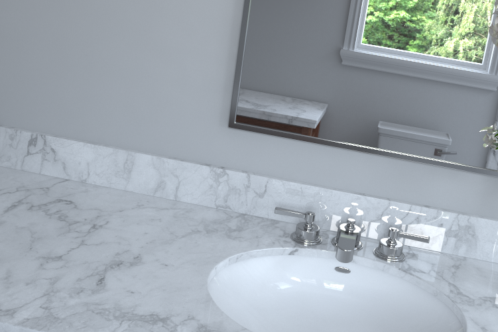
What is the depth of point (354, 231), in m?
1.39
